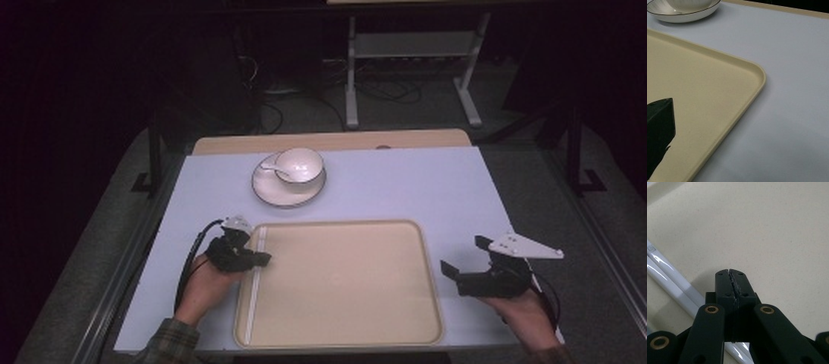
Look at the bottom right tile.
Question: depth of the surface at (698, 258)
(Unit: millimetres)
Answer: 122 mm.

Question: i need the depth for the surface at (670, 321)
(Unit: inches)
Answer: 4.0 in.

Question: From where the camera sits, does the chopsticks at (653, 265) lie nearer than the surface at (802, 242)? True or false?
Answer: True.

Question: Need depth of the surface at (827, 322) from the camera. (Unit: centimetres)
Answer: 14.0 cm.

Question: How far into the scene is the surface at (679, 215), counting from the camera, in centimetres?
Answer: 12.8 cm.

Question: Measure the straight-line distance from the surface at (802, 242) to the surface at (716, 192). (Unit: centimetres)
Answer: 9.0 cm.

